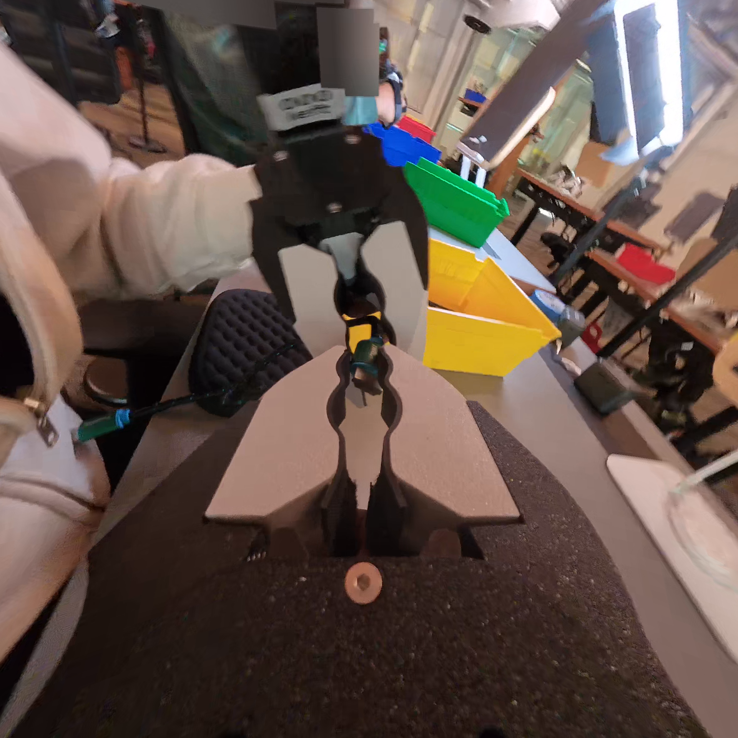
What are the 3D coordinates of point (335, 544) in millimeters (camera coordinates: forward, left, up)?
(236, 26, -134)

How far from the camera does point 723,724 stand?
9.83 inches

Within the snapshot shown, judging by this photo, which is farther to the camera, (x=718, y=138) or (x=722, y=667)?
(x=718, y=138)

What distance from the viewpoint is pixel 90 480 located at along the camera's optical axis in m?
0.216

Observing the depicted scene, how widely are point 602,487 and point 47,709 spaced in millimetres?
505

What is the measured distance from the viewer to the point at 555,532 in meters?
0.062

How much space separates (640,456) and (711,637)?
233mm

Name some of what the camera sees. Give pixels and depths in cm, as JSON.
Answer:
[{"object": "green bin", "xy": [455, 203], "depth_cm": 77.1}, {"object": "bright light panel", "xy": [655, 75], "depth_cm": 58.2}, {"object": "grey table", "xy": [531, 399], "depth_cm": 47.5}]

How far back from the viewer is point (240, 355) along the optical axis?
303 millimetres

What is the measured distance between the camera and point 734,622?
318mm

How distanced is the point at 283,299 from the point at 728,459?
0.556 metres

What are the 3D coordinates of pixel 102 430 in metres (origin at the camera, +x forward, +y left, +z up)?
(0.234, 0.202, -0.047)

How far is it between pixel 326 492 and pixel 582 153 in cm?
320.6

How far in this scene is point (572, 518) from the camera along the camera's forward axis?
0.064 meters

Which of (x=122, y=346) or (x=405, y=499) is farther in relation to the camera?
(x=122, y=346)

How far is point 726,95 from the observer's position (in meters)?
3.776

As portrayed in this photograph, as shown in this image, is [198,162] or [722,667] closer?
[198,162]

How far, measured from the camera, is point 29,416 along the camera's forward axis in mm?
150
